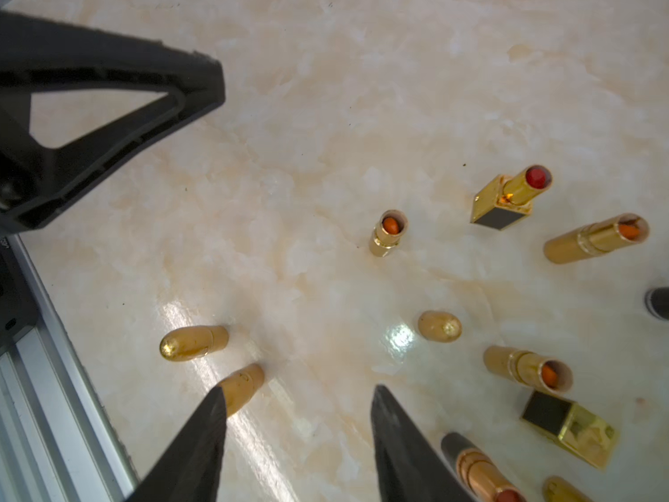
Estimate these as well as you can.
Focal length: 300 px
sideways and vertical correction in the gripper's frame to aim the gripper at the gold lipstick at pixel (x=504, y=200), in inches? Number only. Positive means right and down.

[5.3, -0.8]

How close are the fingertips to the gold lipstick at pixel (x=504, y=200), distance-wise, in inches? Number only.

7.2

